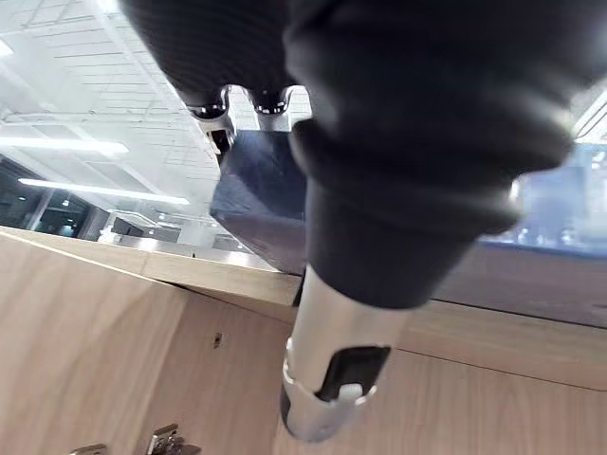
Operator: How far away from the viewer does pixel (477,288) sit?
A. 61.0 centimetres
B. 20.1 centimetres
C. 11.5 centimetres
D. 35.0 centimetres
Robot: C.
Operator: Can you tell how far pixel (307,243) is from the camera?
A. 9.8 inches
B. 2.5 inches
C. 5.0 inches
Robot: B.
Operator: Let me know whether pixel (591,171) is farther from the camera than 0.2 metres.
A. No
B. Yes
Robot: A.
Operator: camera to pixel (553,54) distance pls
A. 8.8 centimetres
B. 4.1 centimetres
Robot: B.
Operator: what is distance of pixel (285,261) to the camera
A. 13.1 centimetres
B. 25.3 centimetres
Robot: A.
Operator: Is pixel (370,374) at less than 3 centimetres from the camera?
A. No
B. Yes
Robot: A.
